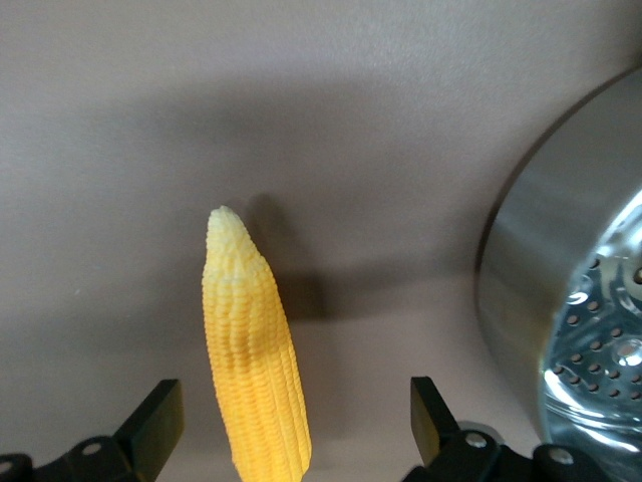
the corn distance from lens (meters) = 0.192
nearer of point (356,245) and the steamer pot = steamer pot
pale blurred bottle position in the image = Not in view.
